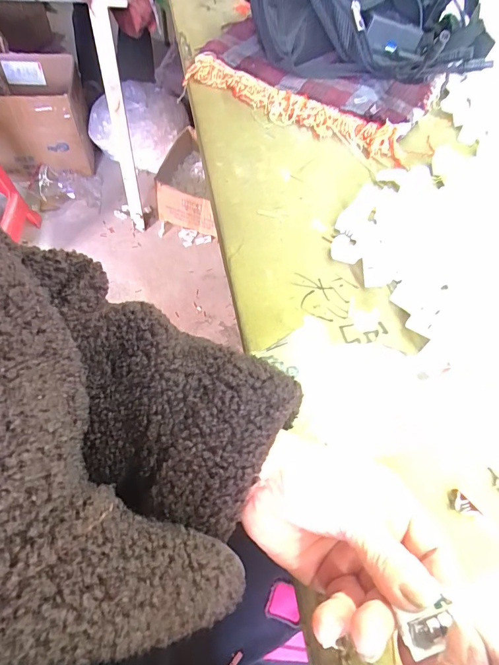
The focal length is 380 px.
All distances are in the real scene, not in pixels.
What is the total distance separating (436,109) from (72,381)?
545 millimetres

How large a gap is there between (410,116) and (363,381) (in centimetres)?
35.4

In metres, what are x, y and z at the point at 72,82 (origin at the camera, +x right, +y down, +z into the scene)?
(-0.596, -0.841, 1.278)

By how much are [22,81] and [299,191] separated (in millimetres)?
1396

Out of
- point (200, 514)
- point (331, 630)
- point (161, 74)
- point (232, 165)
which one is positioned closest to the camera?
point (331, 630)

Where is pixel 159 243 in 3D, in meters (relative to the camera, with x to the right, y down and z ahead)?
(-0.314, -0.312, 1.326)

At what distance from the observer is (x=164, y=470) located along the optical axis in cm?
20.0

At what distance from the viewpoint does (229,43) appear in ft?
1.633

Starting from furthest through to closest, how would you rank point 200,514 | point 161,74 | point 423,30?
point 161,74, point 423,30, point 200,514

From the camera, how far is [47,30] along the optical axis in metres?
1.496

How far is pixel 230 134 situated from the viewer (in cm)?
43.3

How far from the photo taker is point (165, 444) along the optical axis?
0.674ft

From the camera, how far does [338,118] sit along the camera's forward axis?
17.44 inches

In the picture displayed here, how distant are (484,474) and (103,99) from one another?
157.3cm

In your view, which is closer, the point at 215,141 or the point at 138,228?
the point at 215,141

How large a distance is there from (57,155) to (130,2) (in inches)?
26.29

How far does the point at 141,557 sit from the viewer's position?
149 millimetres

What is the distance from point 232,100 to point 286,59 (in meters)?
0.084

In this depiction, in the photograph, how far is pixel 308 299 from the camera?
0.324m

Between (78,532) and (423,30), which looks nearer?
(78,532)

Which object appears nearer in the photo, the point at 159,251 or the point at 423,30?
the point at 423,30

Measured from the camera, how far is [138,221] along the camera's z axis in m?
1.310

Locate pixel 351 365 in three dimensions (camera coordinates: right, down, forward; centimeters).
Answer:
(7.9, 2.6, 29.5)
